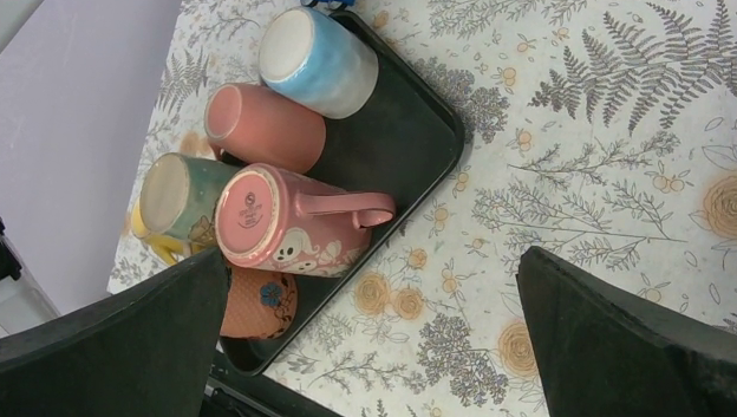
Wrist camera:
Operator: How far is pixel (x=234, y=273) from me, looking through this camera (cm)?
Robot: It's about 47.8 cm away.
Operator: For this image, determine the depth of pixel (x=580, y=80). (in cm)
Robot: Roughly 39.0 cm from the viewpoint.
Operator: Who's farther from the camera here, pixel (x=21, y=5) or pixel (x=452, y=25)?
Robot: That would be pixel (x=452, y=25).
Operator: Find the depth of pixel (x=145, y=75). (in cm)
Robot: Maybe 80.6 cm.
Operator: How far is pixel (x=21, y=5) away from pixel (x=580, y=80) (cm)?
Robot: Looks like 37.1 cm.
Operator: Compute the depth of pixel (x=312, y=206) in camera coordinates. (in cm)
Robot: Pixel (x=312, y=206) sits about 40.6 cm away.
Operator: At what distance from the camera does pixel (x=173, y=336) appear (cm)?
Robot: The depth is 11.0 cm.
